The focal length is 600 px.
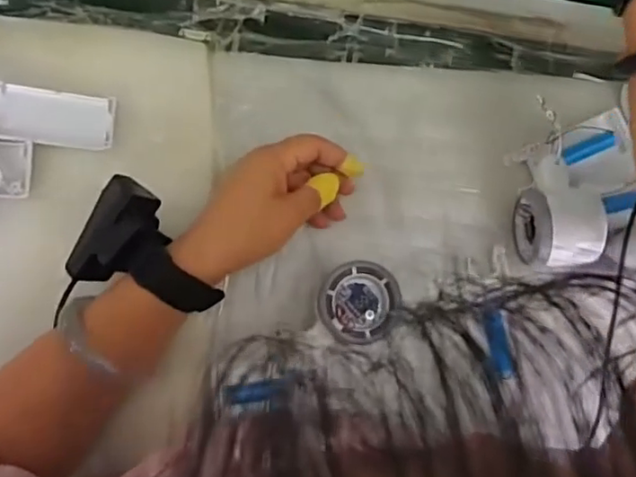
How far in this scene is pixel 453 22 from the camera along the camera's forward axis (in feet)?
1.634

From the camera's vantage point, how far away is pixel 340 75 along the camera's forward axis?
483 mm

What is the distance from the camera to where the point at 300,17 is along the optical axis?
1.592 ft

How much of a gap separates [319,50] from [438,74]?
9.9 centimetres

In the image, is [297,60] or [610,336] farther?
[297,60]

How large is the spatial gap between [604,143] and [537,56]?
95mm

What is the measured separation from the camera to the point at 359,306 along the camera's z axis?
0.412 m

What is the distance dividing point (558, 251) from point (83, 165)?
1.159ft

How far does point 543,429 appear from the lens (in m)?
0.419

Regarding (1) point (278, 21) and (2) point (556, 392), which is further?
(1) point (278, 21)

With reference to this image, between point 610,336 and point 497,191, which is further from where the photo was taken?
point 497,191

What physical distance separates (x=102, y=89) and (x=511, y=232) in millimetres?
330

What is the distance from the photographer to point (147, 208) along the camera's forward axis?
401 millimetres

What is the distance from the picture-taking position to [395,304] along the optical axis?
1.355 feet

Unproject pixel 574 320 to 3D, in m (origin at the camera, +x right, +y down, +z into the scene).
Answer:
(0.189, 0.060, 0.429)

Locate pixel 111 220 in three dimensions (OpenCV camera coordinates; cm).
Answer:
(-13.1, -1.1, 38.8)

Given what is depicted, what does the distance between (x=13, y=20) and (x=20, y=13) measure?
0.56 inches

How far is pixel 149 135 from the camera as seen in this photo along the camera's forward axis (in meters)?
0.449

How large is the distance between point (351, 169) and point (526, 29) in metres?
0.206

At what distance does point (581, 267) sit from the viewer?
433mm

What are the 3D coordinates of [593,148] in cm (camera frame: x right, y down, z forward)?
(21.4, -7.0, 45.6)
